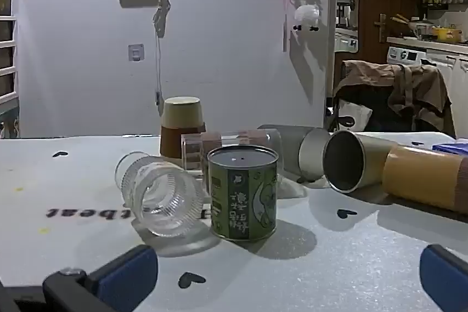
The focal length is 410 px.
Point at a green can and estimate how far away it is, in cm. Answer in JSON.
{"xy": [242, 173], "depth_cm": 39.3}
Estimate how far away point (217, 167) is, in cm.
39.7
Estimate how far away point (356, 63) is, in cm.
139.1
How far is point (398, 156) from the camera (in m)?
0.512
